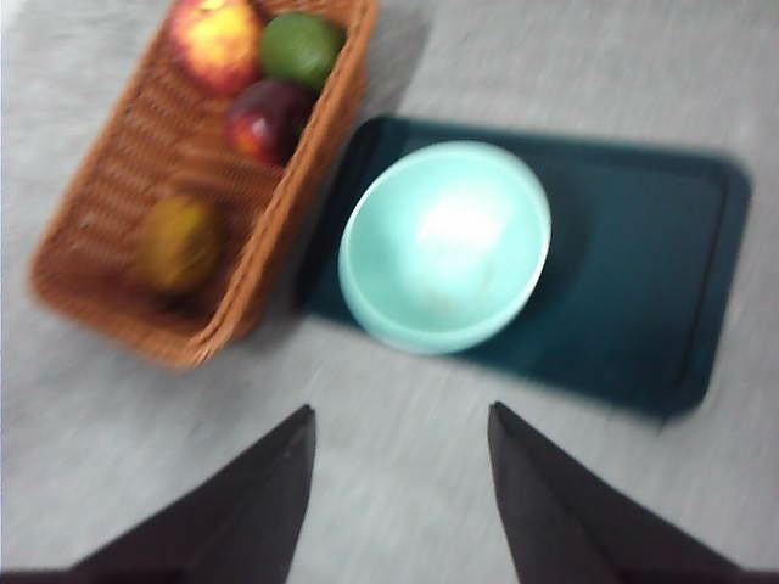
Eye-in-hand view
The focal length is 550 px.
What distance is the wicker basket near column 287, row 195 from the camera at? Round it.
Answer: 0.36 meters
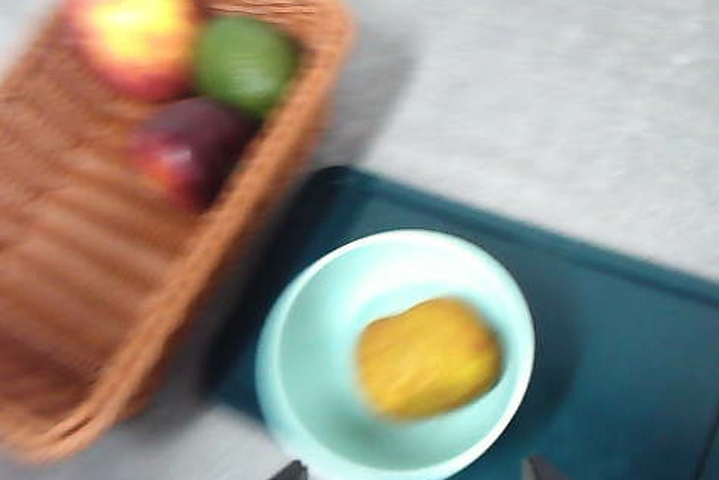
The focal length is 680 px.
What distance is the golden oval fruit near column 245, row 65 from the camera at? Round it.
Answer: 0.37 meters
